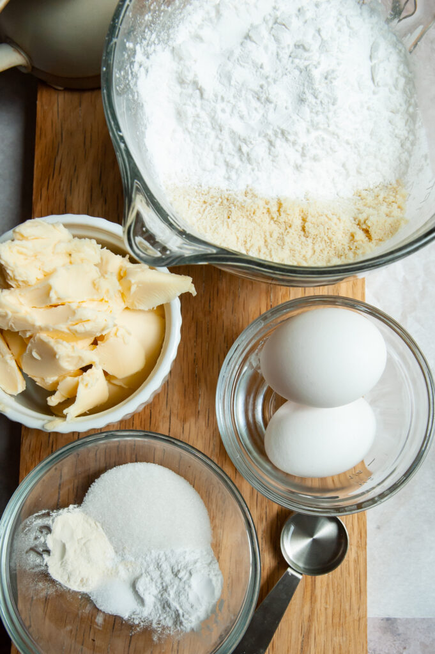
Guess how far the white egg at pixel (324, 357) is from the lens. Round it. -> Approximately 14 inches.
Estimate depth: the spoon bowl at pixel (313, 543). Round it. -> Approximately 16 inches.
